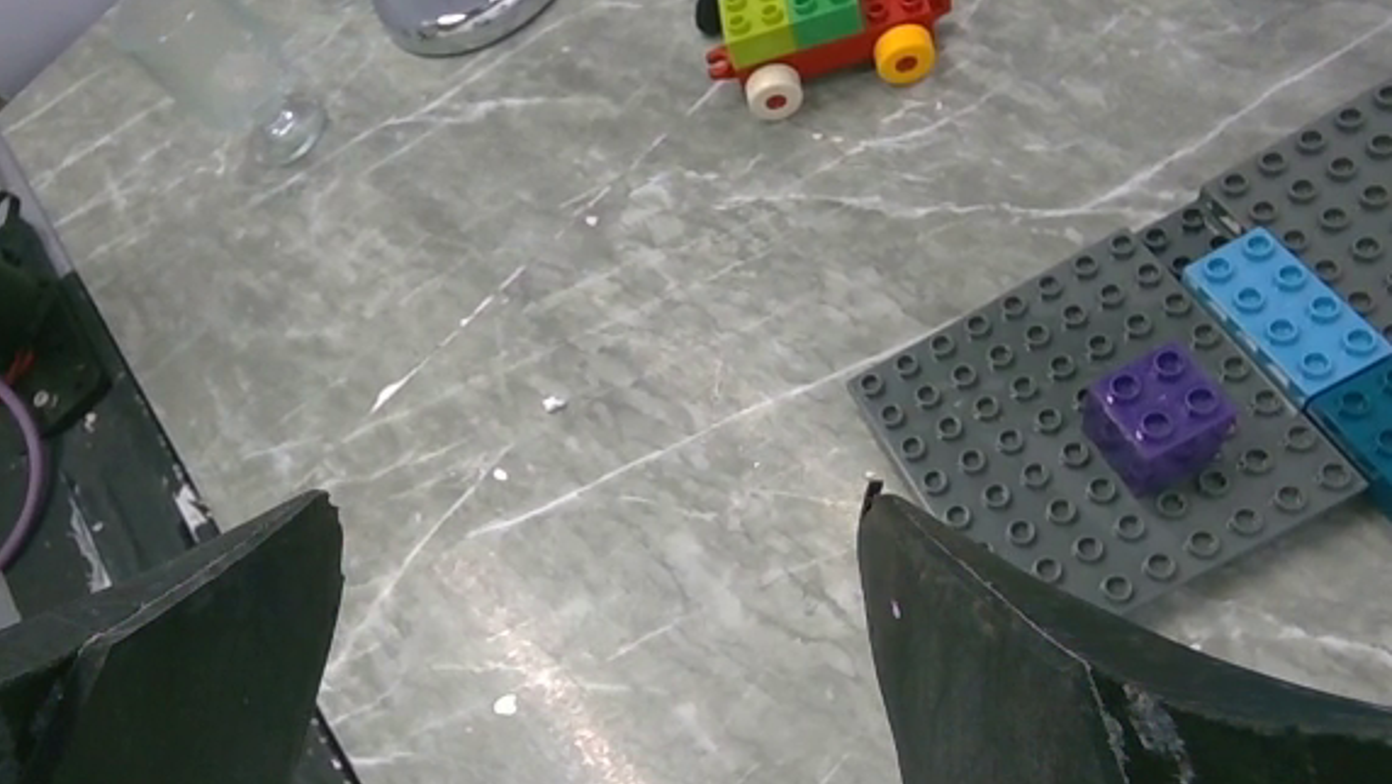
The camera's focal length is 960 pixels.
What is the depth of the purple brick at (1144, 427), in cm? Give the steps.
True size ≈ 4.2 cm
Edges: (1106, 459), (1208, 377)
Apparent size = √((1208 − 1106)² + (459 − 377)²) = 131 px
Distance from the camera = focal length × true size ÷ apparent size = 960 × 4.2 ÷ 131 = 30.8 cm
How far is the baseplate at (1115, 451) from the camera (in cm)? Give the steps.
True size ≈ 12.8 cm
Edges: (1024, 282), (1185, 580)
Apparent size = √((1185 − 1024)² + (580 − 282)²) = 339 px
Distance from the camera = focal length × true size ÷ apparent size = 960 × 12.8 ÷ 339 = 36.2 cm
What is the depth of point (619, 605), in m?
0.409
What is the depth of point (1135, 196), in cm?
40.4
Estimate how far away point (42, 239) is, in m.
0.666
